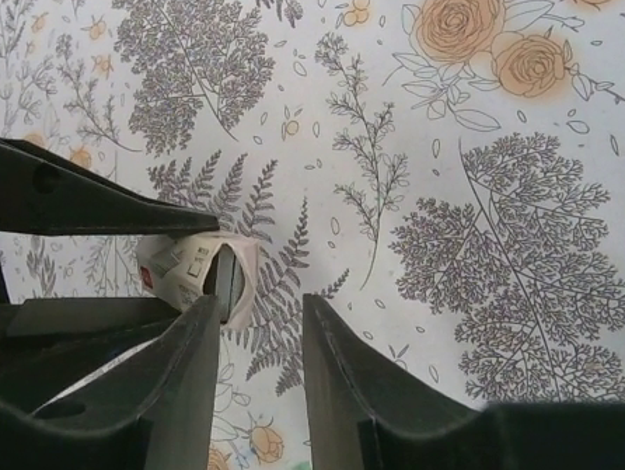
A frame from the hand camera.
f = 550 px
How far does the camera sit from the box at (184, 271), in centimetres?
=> The depth of the box at (184, 271) is 18.4 centimetres.
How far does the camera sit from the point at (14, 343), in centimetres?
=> The depth of the point at (14, 343) is 15.1 centimetres.
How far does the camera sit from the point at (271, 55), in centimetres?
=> The depth of the point at (271, 55) is 30.1 centimetres.
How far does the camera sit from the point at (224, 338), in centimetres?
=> The depth of the point at (224, 338) is 29.0 centimetres.
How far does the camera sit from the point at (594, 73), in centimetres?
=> The depth of the point at (594, 73) is 23.1 centimetres.
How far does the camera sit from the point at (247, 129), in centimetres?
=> The depth of the point at (247, 129) is 30.2 centimetres.
